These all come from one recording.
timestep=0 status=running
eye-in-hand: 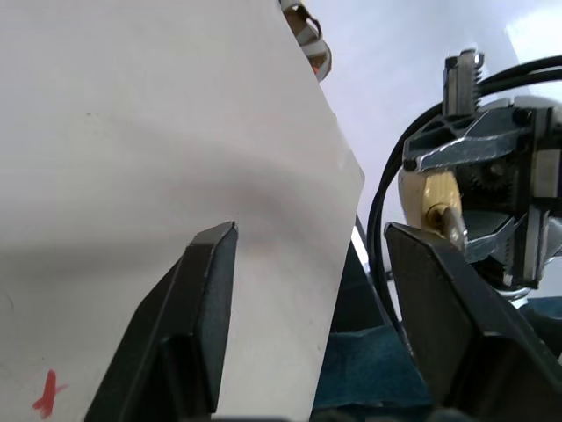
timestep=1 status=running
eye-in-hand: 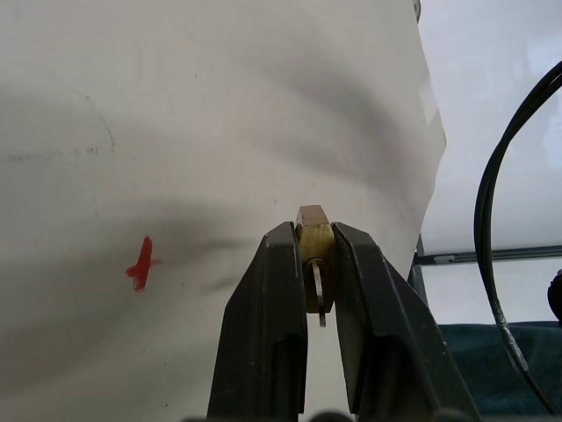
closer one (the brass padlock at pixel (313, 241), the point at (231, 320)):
the point at (231, 320)
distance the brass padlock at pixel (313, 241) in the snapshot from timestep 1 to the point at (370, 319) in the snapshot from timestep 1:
3.3 centimetres
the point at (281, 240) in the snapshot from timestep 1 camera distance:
8.7 centimetres
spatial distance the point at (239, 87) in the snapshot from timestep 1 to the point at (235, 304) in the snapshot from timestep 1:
11.8 centimetres
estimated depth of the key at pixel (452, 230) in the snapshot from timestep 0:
9.5 centimetres
